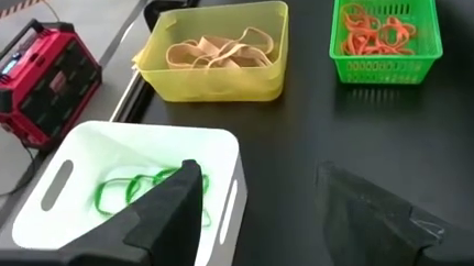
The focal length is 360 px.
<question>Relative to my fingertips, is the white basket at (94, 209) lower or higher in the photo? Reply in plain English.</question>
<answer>The white basket at (94, 209) is lower in the photo.</answer>
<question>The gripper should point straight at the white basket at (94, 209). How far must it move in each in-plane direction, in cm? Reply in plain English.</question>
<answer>16.2 cm left and 18.4 cm down, then it's aligned.</answer>
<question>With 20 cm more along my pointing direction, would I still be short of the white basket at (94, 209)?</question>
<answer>yep</answer>
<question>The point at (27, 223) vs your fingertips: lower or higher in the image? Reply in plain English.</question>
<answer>In the image, the point at (27, 223) appears lower than the fingertips.</answer>
